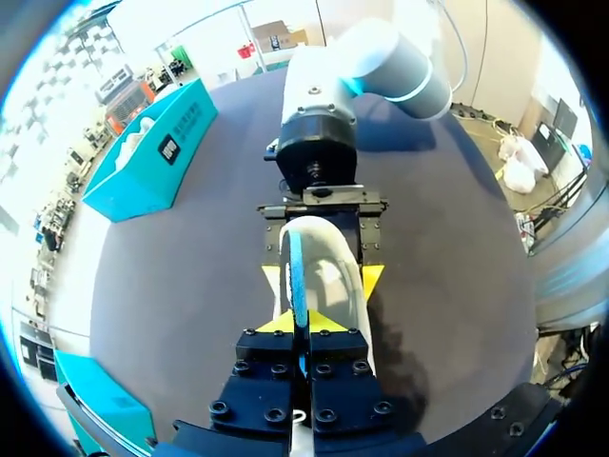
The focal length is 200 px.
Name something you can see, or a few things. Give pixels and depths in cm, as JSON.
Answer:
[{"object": "blue insole", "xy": [296, 271], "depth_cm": 9.9}, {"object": "shoe", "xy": [333, 275], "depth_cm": 13.1}]

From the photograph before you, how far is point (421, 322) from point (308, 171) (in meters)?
0.201

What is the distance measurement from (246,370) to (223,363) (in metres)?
0.194

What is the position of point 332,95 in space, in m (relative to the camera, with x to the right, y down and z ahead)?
(0.034, -0.159, 0.193)

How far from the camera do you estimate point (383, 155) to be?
298mm

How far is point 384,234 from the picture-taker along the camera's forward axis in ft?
0.787

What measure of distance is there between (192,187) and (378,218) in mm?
350

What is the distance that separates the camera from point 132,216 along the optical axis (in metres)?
0.364

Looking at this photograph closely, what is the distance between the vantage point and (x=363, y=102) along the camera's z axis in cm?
38.3

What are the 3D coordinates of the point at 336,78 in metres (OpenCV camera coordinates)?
(0.043, -0.199, 0.201)

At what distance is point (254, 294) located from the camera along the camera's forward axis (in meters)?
0.238

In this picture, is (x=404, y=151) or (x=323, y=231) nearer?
(x=323, y=231)

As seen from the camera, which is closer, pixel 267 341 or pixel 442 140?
pixel 267 341

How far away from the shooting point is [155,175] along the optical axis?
29.8 cm

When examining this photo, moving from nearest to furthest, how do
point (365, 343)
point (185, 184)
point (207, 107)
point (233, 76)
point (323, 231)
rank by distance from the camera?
point (365, 343)
point (323, 231)
point (185, 184)
point (207, 107)
point (233, 76)

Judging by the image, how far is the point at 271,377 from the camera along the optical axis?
0.063 meters

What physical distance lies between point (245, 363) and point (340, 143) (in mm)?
147

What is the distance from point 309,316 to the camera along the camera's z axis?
103mm
